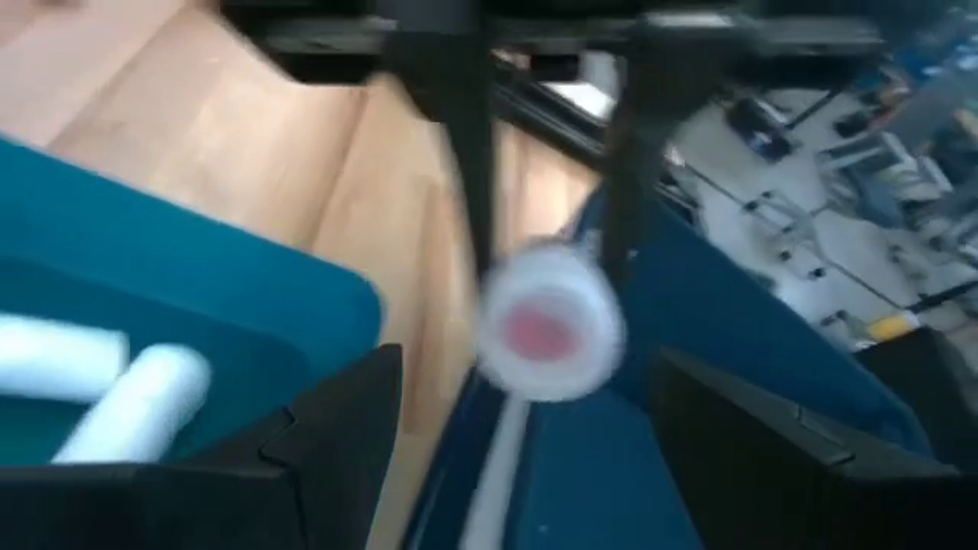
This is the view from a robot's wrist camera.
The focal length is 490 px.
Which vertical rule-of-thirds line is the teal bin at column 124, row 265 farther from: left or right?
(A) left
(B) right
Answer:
B
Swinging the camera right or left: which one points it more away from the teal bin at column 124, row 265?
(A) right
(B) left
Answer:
A
